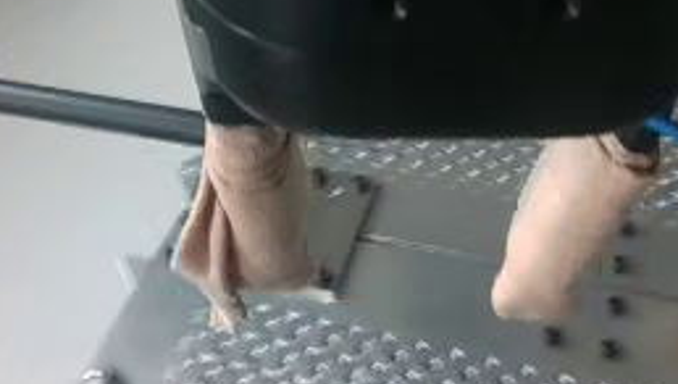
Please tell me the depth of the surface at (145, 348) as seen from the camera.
Around 47 cm
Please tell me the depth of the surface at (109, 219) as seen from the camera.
Around 159 cm
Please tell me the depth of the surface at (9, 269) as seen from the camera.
Around 153 cm
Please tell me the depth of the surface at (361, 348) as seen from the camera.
Around 45 cm
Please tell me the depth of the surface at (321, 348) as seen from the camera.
Around 46 cm
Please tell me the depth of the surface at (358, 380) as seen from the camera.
Around 44 cm
